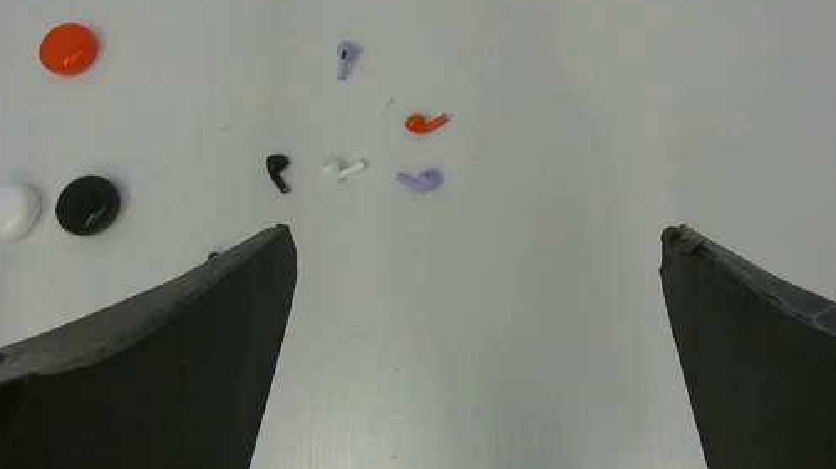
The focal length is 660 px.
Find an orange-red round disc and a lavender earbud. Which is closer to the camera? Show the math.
Orange-red round disc: pixel (69, 46), depth ≈ 56.8 cm
Lavender earbud: pixel (429, 180), depth ≈ 47.9 cm
Compare the depths: 47.9 < 56.8
Closer to the camera: lavender earbud
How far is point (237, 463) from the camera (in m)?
0.115
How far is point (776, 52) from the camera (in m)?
0.480
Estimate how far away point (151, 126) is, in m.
0.543
